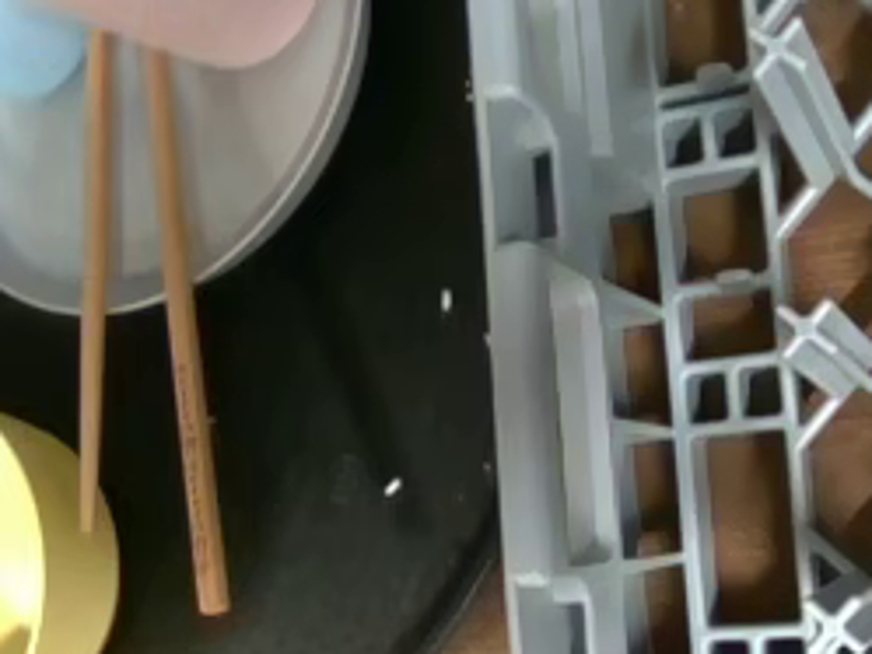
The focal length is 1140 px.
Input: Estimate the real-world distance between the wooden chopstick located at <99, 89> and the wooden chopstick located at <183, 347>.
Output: 10.0 cm
